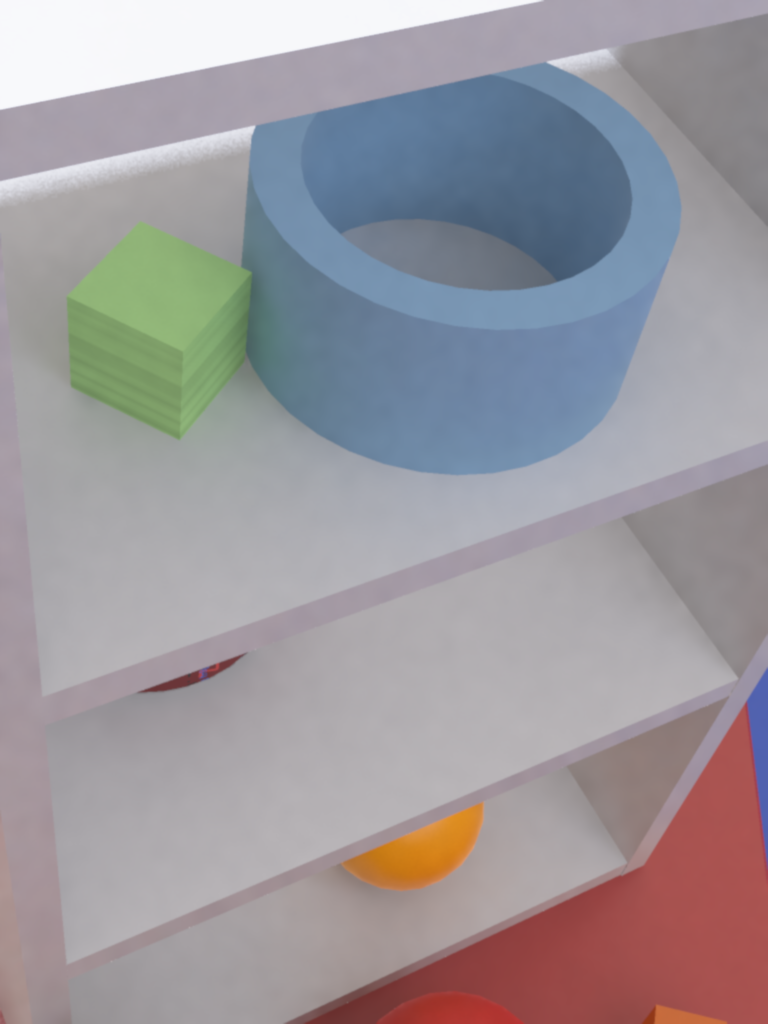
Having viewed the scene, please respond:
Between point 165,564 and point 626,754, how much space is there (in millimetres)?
308

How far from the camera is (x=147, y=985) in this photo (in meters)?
0.557

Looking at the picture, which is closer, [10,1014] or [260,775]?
[260,775]

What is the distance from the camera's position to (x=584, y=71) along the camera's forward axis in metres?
0.453

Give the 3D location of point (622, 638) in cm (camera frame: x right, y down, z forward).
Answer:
(7.9, 4.2, 50.4)

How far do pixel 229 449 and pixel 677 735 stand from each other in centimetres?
26.3

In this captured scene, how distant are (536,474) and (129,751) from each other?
0.171 meters

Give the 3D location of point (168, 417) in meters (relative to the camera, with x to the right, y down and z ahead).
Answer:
(-0.049, -0.021, 0.342)

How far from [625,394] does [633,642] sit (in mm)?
151

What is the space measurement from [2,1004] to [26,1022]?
9.0 centimetres

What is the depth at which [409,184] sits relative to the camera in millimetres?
393

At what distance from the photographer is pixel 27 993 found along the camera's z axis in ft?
1.364

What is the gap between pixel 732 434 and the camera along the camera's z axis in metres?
0.370

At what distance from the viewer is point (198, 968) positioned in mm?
563

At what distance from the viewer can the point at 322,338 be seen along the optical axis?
1.081 ft

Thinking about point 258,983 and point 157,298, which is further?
point 258,983

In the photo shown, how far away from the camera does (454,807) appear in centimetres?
46.5

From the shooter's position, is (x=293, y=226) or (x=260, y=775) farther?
(x=260, y=775)

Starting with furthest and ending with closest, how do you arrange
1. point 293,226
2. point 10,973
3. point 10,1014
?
point 10,1014, point 10,973, point 293,226

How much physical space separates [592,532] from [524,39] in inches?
12.59

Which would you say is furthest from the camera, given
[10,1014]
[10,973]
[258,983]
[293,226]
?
[258,983]

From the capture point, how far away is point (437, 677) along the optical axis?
48.5 cm

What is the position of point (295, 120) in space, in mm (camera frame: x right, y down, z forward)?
(-20, -89, 346)
